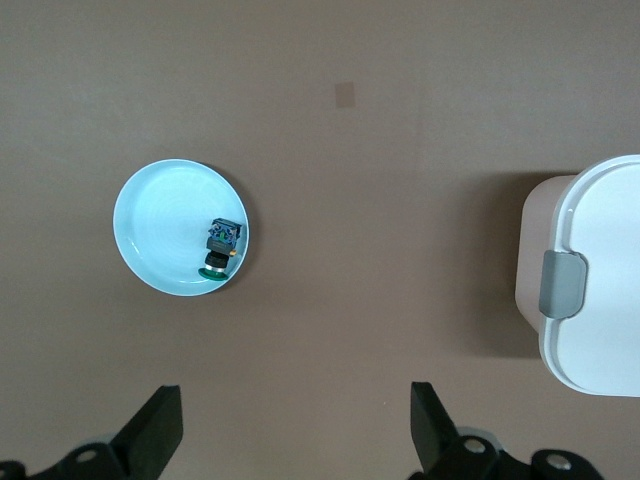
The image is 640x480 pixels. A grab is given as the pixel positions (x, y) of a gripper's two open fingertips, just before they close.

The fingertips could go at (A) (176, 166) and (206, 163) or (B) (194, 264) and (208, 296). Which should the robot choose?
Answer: B

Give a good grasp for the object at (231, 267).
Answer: [[203, 220], [260, 253]]

